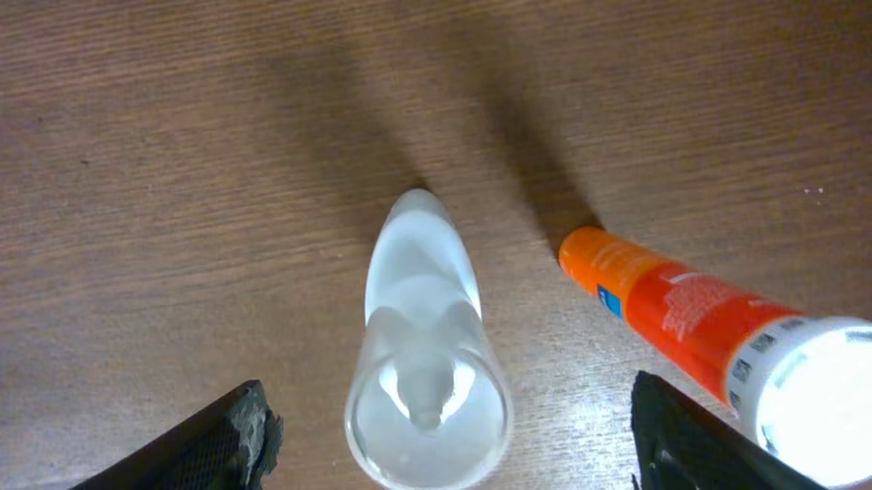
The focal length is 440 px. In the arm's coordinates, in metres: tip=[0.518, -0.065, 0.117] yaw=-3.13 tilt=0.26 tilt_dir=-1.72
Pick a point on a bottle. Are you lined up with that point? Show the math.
Bottle: pixel (428, 409)
Going straight down, the gripper lands at: (431, 405)
Error right in the picture ≈ -0.001 m
Error up in the picture ≈ 0.007 m
Picture right, in the arm's axes = (cos(yaw), sin(yaw)) = (cos(-3.13), sin(-3.13)) = (-1.000, -0.012)
Picture up, in the arm's axes = (-sin(yaw), cos(yaw)) = (0.012, -1.000)
Move = error right · picture right + error up · picture up = -0.001 · (-1.000, -0.012) + 0.007 · (0.012, -1.000) = (0.001, -0.007) m
New position = tip + move = (0.518, -0.065) + (0.001, -0.007) = (0.519, -0.072) m
Distance to move = √(0.001² + (-0.007)²) = 0.007 m
Lined up (within 0.02 m)? 0.007 < 0.02, so yes
